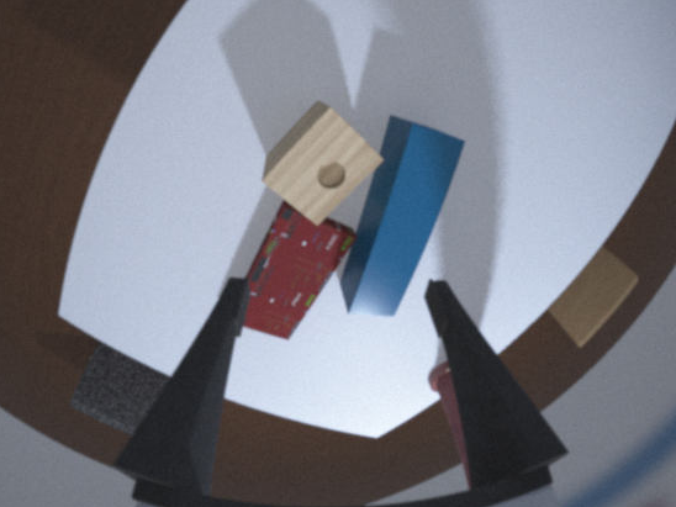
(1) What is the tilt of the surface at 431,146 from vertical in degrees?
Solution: 90°.
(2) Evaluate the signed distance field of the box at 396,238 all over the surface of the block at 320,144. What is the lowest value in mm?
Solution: 23 mm.
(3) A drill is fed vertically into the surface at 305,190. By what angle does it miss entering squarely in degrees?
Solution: 0°.
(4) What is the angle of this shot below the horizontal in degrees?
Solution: 56°.
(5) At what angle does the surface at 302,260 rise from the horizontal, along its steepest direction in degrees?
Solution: 0°.
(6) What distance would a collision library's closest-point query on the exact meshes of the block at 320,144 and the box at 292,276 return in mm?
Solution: 17 mm.
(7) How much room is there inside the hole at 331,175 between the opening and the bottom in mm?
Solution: 10 mm.
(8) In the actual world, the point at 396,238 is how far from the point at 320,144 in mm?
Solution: 120 mm.
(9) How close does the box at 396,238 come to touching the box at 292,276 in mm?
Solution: 5 mm.
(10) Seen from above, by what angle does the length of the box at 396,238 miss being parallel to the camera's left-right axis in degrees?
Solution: 75°.
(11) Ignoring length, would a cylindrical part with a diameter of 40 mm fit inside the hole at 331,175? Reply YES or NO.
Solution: NO.
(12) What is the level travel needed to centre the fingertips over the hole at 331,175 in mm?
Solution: 17 mm.
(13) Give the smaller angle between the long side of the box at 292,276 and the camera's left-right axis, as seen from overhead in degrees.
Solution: 60°.
